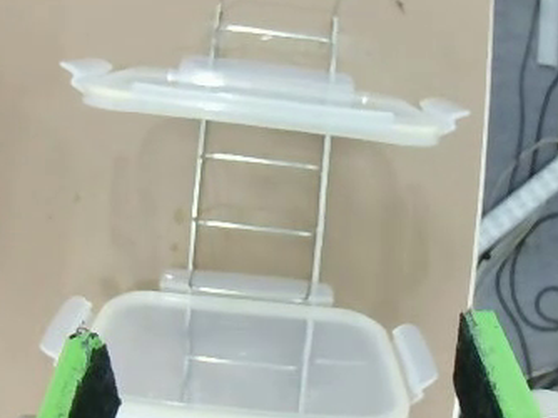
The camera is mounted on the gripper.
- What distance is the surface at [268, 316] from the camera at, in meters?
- 0.407 meters.
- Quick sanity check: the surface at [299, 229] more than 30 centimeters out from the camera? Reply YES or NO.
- YES
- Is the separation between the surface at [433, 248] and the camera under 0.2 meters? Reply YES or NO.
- NO
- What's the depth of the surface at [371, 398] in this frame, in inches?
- It's about 12.4 inches away.
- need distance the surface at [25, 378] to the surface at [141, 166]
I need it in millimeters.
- Approximately 191 millimeters.
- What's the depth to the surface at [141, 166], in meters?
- Roughly 0.437 meters from the viewpoint.
